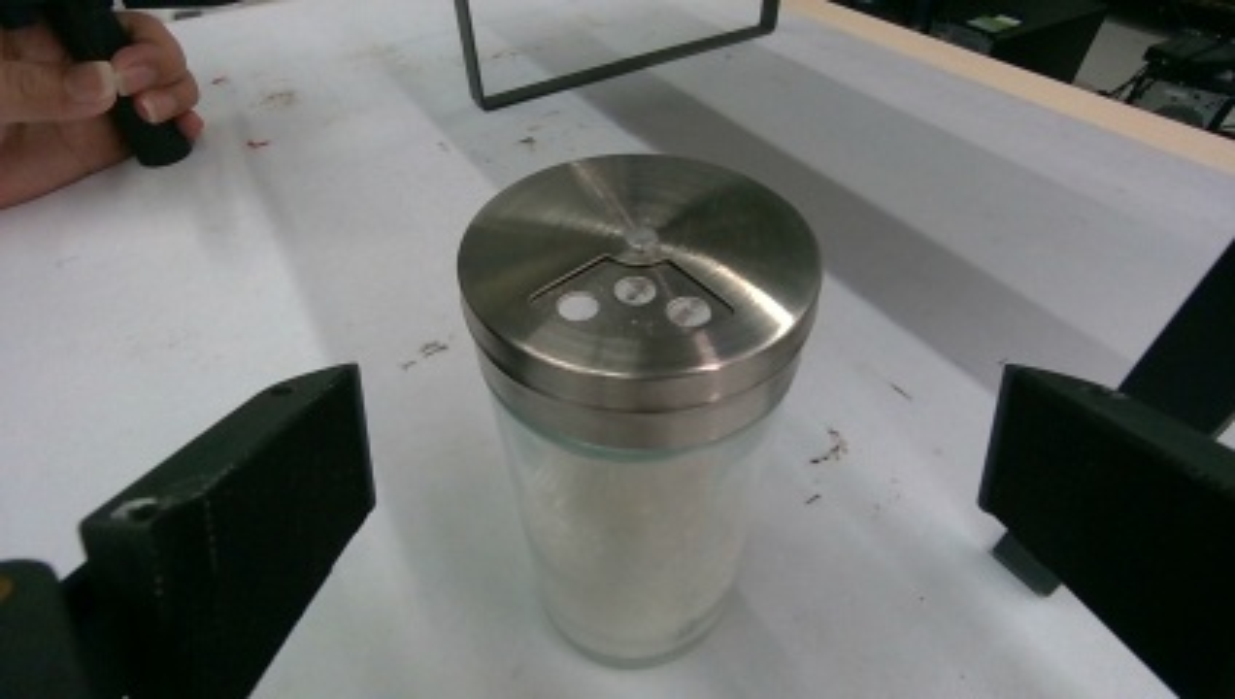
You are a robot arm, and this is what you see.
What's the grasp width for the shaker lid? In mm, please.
45 mm
